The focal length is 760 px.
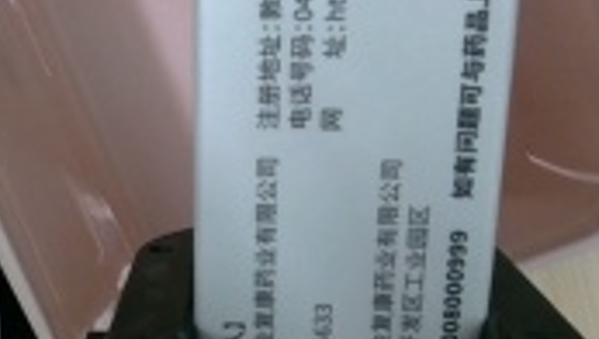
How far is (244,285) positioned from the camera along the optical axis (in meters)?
0.077

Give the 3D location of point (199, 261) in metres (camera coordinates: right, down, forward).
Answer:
(-0.010, 0.010, 0.077)

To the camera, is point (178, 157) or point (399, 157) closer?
point (399, 157)

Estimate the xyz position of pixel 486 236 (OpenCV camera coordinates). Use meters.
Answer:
(0.019, 0.007, 0.078)

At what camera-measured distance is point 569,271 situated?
323 mm

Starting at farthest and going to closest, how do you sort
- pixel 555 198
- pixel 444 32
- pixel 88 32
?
pixel 88 32
pixel 555 198
pixel 444 32

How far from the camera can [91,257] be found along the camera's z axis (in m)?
0.227

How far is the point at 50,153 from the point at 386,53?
17.6 centimetres

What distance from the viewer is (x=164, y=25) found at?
0.293 metres

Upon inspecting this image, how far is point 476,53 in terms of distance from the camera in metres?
0.075

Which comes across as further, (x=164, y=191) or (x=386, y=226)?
(x=164, y=191)

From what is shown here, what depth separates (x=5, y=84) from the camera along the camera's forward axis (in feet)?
0.697

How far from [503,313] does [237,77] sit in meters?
0.037

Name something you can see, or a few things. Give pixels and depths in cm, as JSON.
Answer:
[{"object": "carton", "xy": [361, 88], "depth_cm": 7.5}, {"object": "pink box", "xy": [50, 53], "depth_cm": 28.9}]

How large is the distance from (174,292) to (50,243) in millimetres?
127

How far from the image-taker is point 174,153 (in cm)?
29.8

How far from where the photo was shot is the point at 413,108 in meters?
0.075

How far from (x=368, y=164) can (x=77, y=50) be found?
23.9 cm
